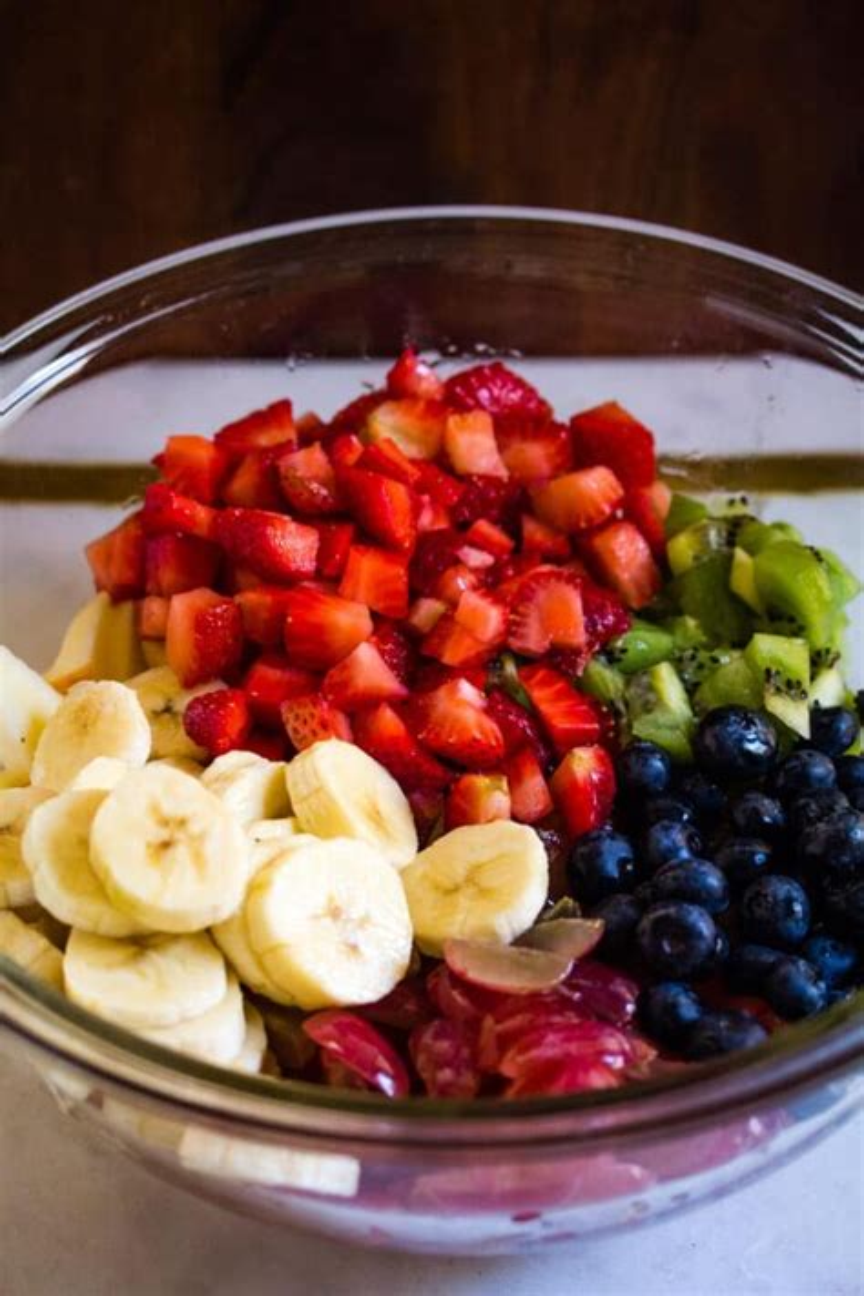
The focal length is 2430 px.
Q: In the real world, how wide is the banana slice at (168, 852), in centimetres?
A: 3 cm
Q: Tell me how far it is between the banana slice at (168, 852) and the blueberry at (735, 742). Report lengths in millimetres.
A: 130 mm
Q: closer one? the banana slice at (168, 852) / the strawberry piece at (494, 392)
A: the banana slice
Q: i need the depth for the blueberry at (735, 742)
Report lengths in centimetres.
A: 50 cm
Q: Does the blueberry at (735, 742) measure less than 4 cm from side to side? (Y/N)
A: Y
